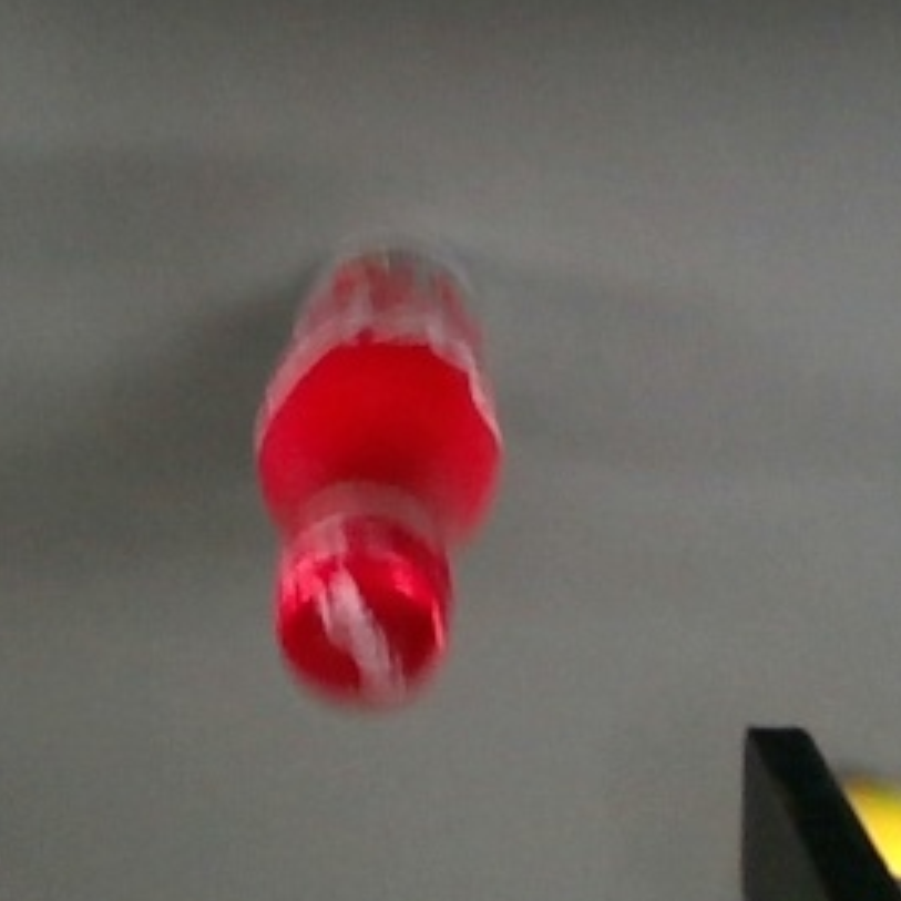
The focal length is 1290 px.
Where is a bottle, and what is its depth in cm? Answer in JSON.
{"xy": [374, 443], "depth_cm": 22.5}
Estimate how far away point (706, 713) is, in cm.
40.1
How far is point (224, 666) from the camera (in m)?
0.39
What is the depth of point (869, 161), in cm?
36.5
